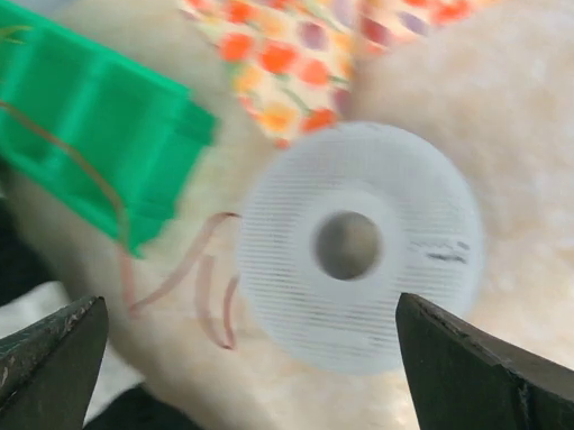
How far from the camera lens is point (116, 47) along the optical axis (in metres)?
0.597

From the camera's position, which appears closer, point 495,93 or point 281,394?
point 495,93

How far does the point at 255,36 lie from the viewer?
467 mm

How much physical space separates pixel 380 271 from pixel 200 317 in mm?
216

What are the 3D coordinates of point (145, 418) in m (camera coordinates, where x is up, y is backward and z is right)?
(-0.180, -0.417, -0.126)

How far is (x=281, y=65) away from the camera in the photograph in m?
0.442

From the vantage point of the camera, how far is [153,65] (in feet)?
1.871

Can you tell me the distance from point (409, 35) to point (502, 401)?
42.4 centimetres

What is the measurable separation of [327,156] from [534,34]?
7.97 inches

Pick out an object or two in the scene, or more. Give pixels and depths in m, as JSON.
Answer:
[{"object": "spool", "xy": [281, 244], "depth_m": 0.406}]

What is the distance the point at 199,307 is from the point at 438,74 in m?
0.322

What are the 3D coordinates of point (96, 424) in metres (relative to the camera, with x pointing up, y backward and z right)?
(-0.179, -0.397, -0.163)

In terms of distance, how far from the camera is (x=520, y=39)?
0.422 metres

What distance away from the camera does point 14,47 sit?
618 mm

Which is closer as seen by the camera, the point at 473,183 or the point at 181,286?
the point at 473,183

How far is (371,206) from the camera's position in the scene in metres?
0.382

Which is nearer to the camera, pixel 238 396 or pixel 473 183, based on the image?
pixel 473 183

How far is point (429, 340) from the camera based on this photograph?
122 mm
